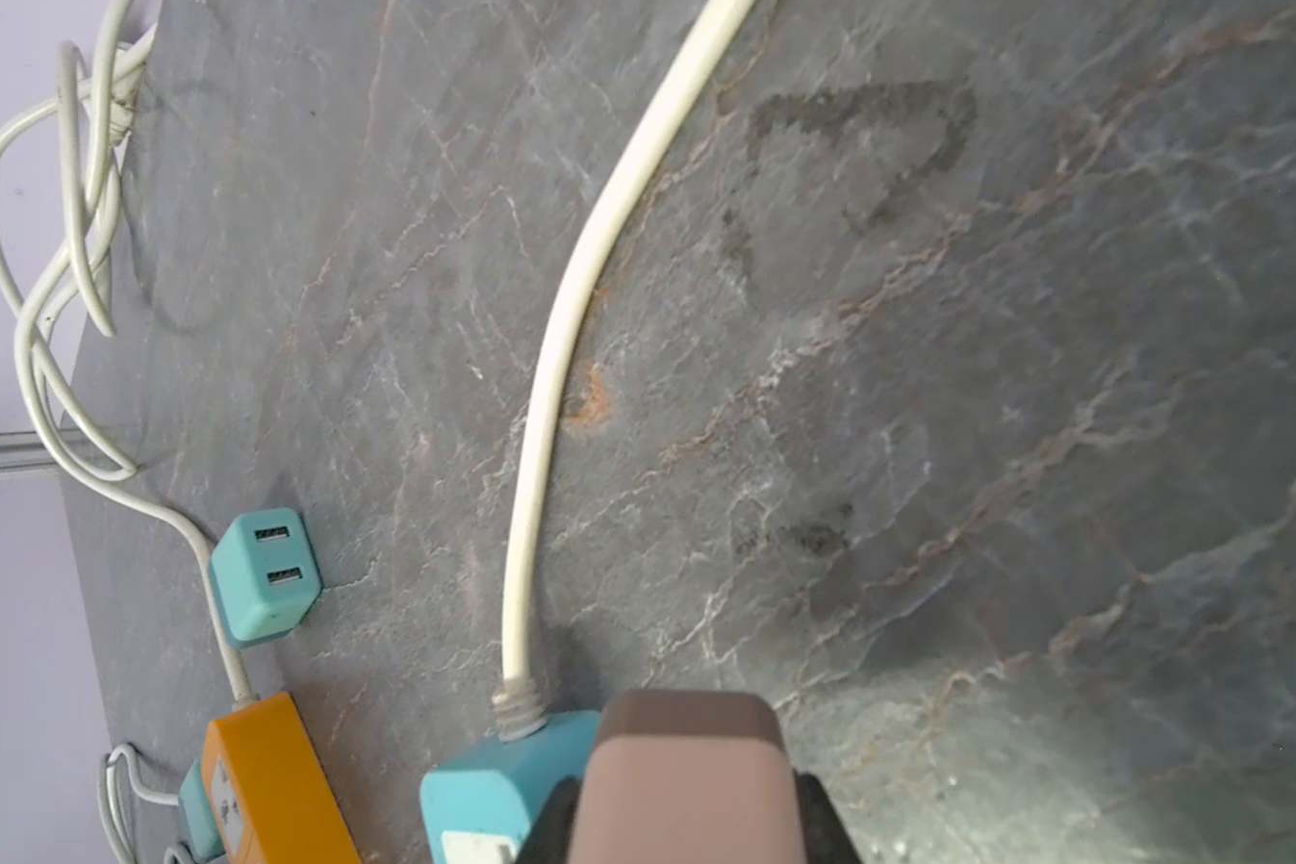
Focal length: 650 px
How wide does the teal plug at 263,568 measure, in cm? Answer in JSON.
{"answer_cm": 4.1}
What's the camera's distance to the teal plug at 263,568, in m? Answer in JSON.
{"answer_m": 0.260}
